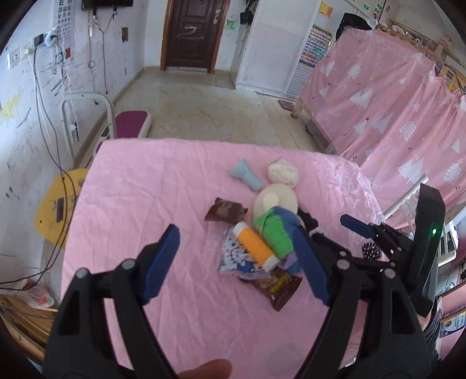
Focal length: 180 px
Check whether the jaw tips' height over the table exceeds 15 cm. No.
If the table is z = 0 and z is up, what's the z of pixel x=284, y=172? It's 2.4 cm up.
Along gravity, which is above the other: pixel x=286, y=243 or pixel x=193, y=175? It's pixel x=286, y=243.
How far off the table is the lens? It's 20.3 cm up.
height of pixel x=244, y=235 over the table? It's 4.2 cm up.
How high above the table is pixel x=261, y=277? Its height is 1.8 cm.
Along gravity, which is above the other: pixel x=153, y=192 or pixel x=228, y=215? It's pixel x=228, y=215.
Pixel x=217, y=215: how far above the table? Its height is 1.7 cm.
